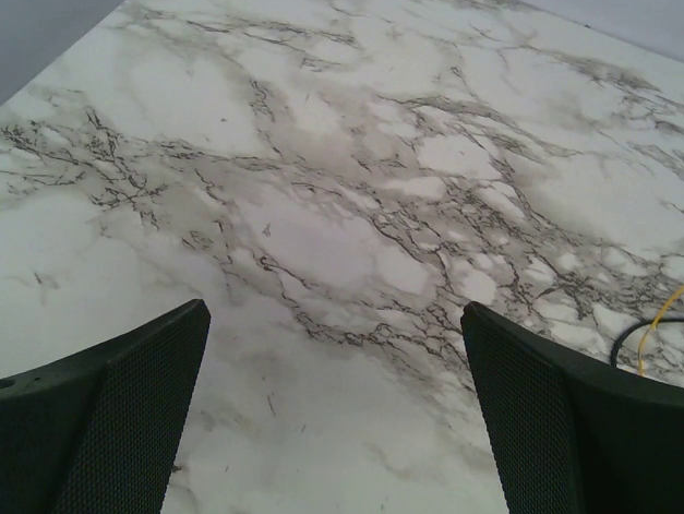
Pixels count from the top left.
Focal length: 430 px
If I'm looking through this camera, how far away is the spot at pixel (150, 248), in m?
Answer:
0.213 m or so.
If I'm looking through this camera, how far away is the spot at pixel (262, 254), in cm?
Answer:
Roughly 22.4 cm.
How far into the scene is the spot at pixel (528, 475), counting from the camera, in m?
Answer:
Maybe 0.100 m.
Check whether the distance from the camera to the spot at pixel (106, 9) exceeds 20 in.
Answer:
No
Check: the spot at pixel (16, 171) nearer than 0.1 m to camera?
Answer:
No
